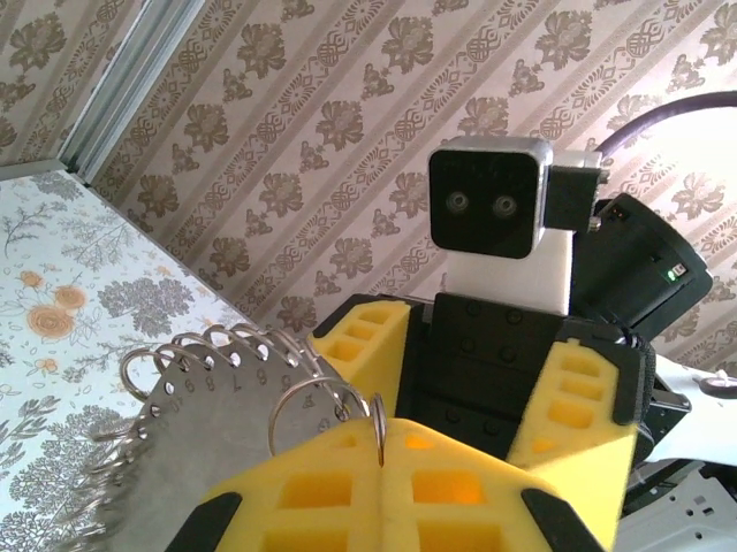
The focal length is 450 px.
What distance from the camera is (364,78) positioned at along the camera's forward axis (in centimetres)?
59.5

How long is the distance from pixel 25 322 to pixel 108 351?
0.250 ft

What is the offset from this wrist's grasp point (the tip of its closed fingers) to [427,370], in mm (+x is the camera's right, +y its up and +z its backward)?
(21, -5, -93)

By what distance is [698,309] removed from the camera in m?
0.666

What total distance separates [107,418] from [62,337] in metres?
0.096

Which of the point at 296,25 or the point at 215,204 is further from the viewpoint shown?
the point at 215,204

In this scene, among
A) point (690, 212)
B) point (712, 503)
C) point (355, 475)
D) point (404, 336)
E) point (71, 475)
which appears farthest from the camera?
point (690, 212)

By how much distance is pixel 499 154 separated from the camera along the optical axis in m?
0.157

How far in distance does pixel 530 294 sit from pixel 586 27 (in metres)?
0.528

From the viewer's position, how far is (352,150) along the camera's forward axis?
2.070 ft

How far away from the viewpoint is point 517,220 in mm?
163

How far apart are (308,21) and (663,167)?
0.511 metres

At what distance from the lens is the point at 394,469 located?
0.070 meters

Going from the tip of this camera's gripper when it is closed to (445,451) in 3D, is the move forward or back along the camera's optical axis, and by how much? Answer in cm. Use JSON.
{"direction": "back", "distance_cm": 1.9}

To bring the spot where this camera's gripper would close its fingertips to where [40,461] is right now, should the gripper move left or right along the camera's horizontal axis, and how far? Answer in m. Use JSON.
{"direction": "left", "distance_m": 0.262}

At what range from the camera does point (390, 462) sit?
7.1 centimetres

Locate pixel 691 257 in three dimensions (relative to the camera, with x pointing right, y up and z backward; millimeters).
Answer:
(154, 10, -214)

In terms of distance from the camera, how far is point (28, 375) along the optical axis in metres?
0.387

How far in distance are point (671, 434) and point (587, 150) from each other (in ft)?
1.400

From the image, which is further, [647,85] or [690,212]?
[690,212]

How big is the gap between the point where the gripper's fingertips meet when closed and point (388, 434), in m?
0.013

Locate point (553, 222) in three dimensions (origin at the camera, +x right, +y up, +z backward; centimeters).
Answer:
(6.6, 2.0, -16.3)

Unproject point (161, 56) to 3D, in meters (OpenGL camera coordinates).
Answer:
(-0.286, 0.299, -0.603)

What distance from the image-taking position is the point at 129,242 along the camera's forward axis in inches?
23.52

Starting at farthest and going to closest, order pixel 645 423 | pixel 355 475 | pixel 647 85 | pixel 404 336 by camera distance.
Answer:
pixel 647 85
pixel 645 423
pixel 404 336
pixel 355 475

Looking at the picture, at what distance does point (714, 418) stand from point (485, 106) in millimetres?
445

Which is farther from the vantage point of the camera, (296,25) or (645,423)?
(296,25)
